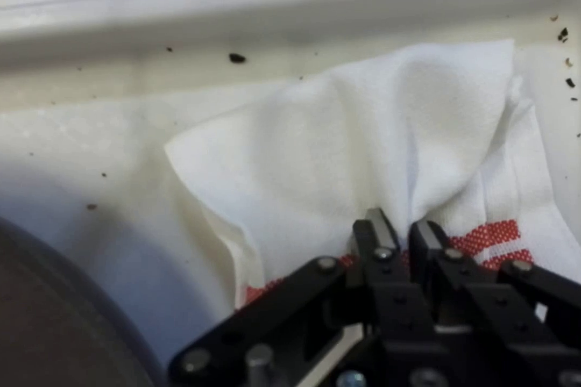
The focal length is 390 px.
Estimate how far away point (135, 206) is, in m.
0.18
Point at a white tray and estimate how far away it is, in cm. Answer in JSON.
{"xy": [96, 94], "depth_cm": 17.3}
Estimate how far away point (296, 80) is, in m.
0.17
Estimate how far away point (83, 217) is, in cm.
17.9
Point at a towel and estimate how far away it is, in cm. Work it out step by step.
Pixel: (402, 135)
Edge pixels: (181, 180), (546, 166)
Size in pixels = √((546 - 181)² + (180 - 166)²) = 365 px
Actual size ≈ 15.2 cm
Depth = focal length · actual size / size in pixels = 390 · 15.2 / 365 = 16.2 cm
